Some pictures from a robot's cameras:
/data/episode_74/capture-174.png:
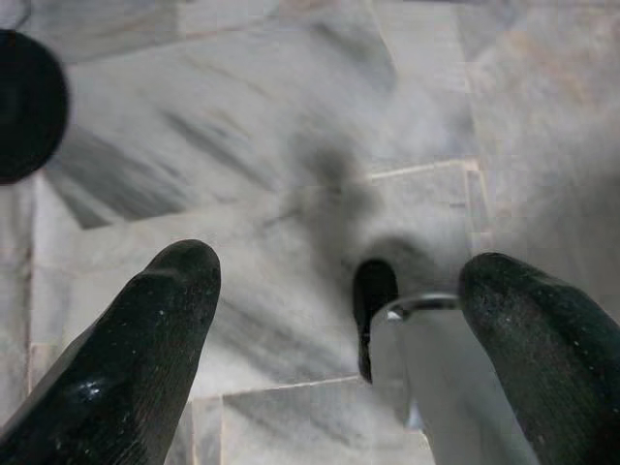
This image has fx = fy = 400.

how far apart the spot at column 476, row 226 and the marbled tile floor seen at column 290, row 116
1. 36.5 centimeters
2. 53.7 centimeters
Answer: 1
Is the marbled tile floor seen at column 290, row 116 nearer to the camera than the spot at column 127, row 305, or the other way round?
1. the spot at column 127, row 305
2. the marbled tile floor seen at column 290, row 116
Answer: 1
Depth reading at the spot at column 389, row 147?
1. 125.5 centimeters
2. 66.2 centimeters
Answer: 2
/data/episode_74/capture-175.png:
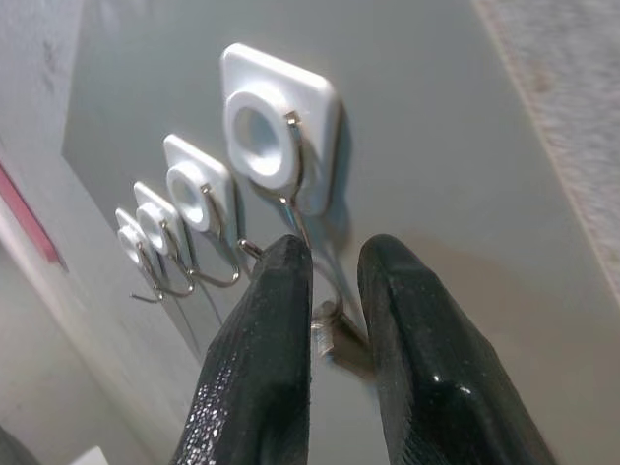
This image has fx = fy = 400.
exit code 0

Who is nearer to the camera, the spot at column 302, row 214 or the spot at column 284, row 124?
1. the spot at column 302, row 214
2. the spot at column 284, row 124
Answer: 2
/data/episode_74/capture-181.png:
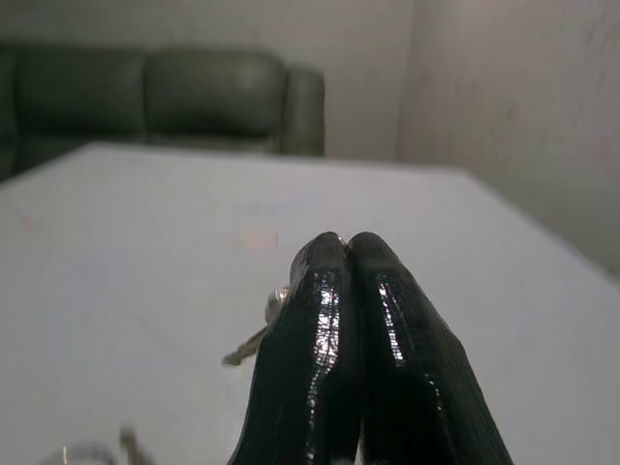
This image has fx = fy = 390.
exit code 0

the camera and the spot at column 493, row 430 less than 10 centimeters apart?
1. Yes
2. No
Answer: 1
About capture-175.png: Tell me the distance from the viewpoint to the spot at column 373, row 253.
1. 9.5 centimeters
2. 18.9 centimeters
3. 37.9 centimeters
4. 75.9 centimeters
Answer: 1
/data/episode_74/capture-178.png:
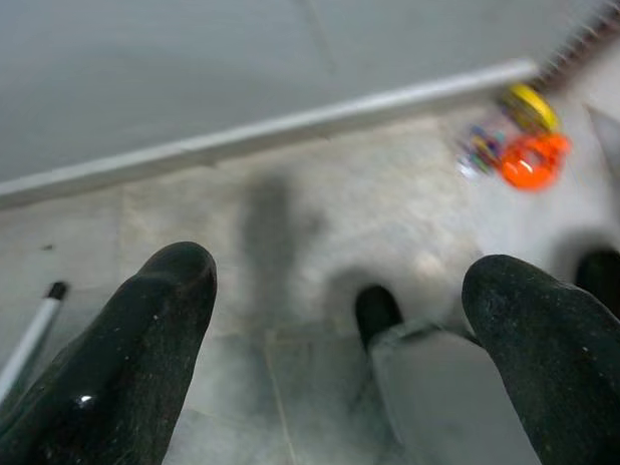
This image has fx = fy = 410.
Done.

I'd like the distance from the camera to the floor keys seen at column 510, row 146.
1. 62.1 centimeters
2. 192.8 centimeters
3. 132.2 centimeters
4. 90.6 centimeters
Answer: 1
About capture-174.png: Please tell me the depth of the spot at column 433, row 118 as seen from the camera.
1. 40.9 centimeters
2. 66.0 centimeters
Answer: 2
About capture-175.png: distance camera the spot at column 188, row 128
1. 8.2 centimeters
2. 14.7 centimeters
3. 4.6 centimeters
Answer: 2
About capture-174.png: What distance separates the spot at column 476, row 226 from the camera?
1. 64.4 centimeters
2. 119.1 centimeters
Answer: 1
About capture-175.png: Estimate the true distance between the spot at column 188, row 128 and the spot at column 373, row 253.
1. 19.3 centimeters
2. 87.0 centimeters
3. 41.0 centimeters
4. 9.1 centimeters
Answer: 4
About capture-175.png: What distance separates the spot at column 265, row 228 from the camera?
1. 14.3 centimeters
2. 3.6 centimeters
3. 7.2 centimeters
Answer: 1
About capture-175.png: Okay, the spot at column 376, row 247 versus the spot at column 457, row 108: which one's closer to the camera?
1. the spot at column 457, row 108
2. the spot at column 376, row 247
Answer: 1
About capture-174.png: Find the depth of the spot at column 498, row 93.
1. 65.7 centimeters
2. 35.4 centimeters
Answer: 1
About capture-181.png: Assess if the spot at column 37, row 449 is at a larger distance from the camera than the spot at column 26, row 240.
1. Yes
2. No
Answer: 2
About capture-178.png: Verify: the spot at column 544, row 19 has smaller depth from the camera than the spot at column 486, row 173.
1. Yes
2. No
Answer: 1
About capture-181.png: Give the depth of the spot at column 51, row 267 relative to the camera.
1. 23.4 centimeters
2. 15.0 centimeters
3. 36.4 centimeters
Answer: 3
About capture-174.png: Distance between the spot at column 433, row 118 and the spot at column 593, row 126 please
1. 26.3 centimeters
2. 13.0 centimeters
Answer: 1
